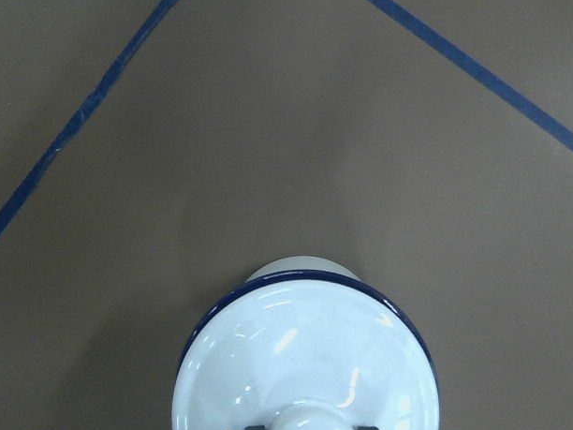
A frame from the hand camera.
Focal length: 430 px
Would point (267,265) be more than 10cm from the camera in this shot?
yes
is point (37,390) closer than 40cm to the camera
yes
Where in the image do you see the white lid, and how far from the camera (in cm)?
(304,361), 16.1cm
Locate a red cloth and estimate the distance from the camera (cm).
No red cloth in view, so I can't say.
